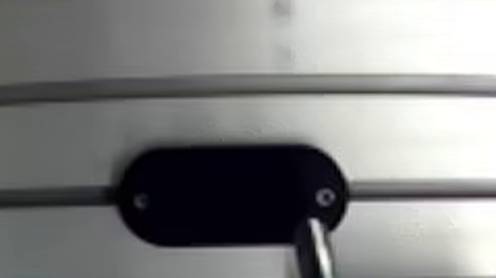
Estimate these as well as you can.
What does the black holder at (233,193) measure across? Probably around 2 in.
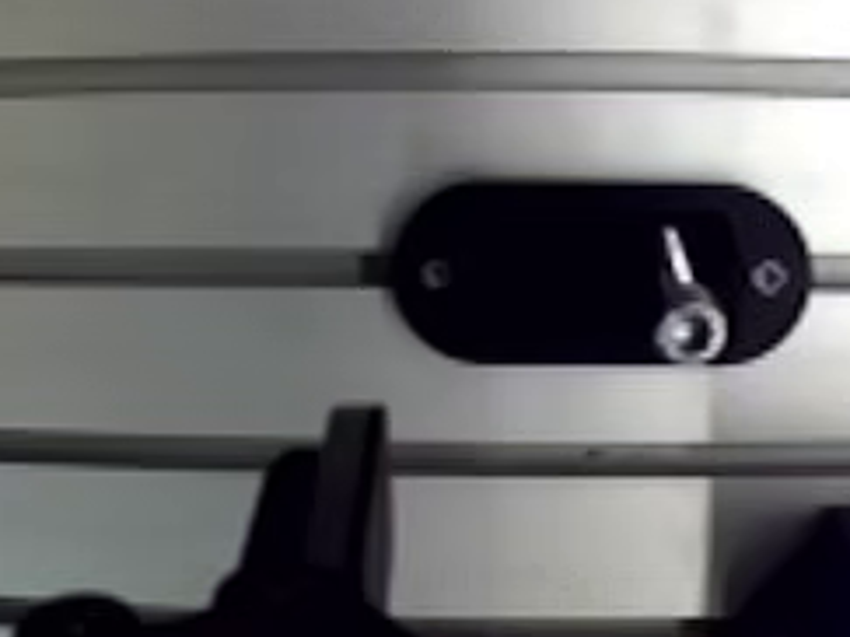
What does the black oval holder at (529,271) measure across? Probably around 2 in.
